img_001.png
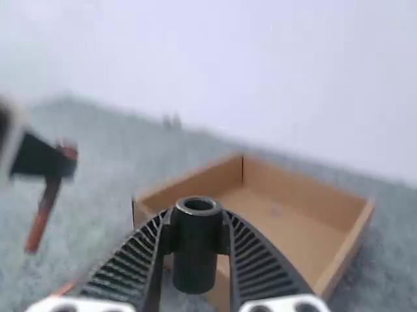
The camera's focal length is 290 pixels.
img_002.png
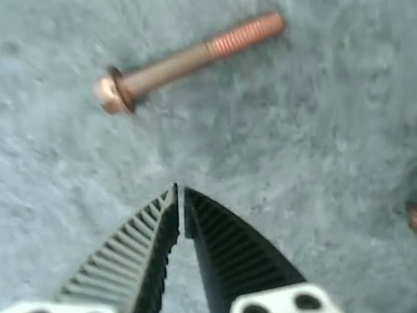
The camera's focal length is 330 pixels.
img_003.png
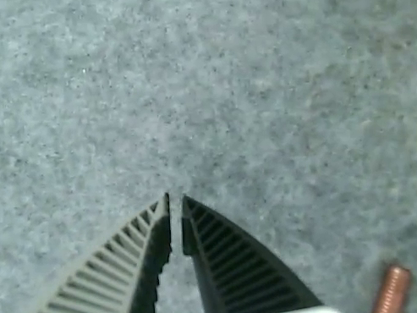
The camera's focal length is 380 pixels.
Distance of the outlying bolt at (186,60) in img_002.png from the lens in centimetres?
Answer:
Approximately 12.6cm
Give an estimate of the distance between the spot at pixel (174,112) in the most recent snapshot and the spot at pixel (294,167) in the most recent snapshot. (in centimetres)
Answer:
Approximately 4.9cm
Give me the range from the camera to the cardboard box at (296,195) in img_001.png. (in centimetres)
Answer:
Approximately 30.4cm
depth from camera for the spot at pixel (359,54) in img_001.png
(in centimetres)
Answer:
Approximately 34.3cm
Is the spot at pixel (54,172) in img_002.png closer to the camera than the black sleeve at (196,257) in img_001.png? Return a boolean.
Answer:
False
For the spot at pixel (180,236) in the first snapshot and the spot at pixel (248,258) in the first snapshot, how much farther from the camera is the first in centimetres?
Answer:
Approximately 2.1cm
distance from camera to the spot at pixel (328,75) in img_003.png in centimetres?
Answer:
Approximately 14.0cm
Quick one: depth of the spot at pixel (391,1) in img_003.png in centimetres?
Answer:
Approximately 13.4cm
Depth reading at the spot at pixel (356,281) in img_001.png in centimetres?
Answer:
Approximately 22.9cm
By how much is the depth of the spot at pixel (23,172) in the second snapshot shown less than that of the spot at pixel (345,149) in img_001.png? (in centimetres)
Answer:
24.1cm
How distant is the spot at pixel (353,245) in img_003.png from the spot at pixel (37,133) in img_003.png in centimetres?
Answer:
Approximately 12.6cm
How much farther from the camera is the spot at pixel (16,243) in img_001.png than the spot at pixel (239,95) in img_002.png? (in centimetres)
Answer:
12.6cm
